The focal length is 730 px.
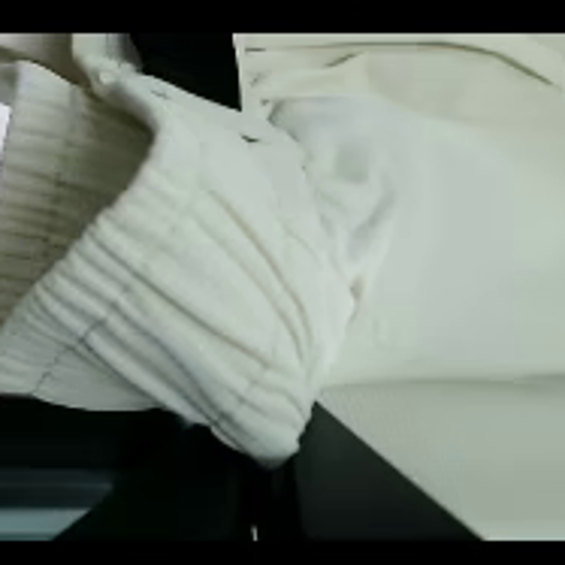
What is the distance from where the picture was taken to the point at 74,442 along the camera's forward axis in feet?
1.17

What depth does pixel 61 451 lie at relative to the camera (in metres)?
0.36

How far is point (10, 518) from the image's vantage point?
0.37 meters

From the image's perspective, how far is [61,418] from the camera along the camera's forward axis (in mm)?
348

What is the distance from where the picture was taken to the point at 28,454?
0.35m

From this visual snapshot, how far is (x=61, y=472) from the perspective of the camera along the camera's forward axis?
36.3 cm

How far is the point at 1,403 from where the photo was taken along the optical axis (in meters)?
0.34

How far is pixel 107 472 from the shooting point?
0.37m

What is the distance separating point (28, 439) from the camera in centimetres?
35.0
